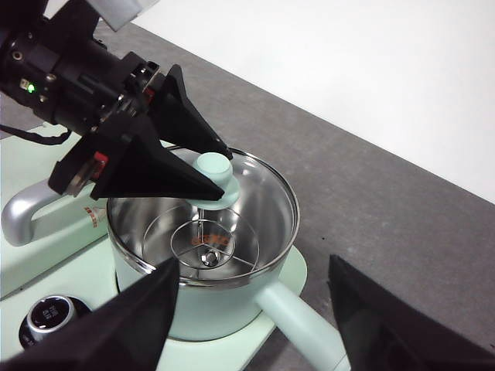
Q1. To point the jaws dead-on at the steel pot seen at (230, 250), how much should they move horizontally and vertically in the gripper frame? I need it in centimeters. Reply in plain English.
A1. To line the gripper up with the steel pot seen at (230, 250) in its own frame, it should move 2.1 centimeters to the left and 9.9 centimeters down.

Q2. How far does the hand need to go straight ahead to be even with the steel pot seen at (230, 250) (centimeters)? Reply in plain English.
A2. To be level with the steel pot seen at (230, 250), the gripper must still advance 16.9 centimeters.

